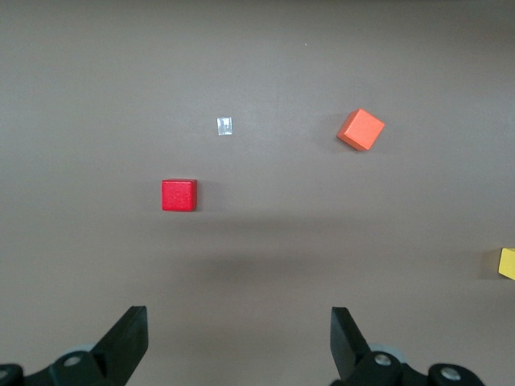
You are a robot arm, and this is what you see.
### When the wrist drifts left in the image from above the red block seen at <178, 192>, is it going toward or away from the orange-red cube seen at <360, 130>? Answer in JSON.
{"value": "away from"}

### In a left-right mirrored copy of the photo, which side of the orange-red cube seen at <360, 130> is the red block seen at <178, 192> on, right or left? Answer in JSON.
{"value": "right"}

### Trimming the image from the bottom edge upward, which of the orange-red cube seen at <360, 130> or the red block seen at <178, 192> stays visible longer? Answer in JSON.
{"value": "the orange-red cube"}

